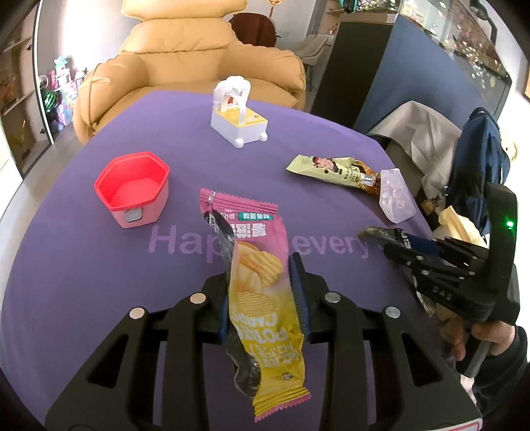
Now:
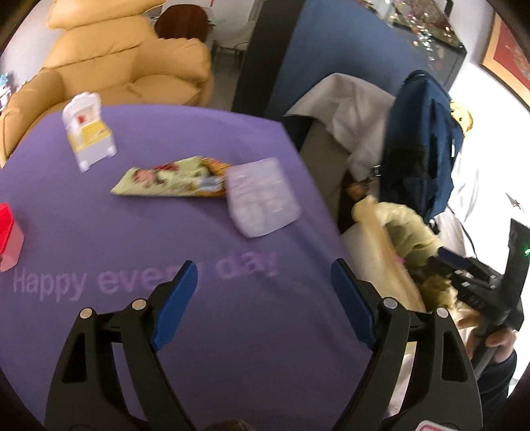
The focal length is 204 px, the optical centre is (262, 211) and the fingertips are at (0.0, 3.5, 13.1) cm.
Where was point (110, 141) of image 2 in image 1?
[264, 127]
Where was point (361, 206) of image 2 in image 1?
[446, 213]
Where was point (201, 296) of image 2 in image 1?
[368, 265]
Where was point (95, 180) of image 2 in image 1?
[255, 157]
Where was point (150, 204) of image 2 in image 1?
[319, 186]
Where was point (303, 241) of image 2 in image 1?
[419, 232]
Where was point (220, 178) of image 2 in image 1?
[374, 177]
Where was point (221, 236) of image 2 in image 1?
[374, 219]
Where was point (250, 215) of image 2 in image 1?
[388, 208]
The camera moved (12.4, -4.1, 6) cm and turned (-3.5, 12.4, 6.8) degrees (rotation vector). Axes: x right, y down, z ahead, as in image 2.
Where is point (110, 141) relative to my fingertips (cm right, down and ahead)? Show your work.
In image 1: (264, 127)
Lens distortion: too large to triangulate
Estimated depth ≈ 19.3 cm
Right of the camera ≈ -19.3 cm
Down from the camera ≈ -8.9 cm
From the fingertips = (right, down, depth) - fingertips = (-19.3, -8.9, 19.3) - (0.0, 3.5, 13.1) = (-19.3, -12.4, 6.2) cm
Between the fingers? no
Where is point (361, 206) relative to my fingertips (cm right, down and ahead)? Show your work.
In image 1: (446, 213)
Lens distortion: too large to triangulate
Estimated depth ≈ 23.5 cm
Right of the camera ≈ 12.4 cm
Down from the camera ≈ -0.6 cm
From the fingertips = (right, down, depth) - fingertips = (12.4, -0.6, 23.5) - (0.0, 3.5, 13.1) = (12.4, -4.1, 10.4) cm
Between the fingers? no
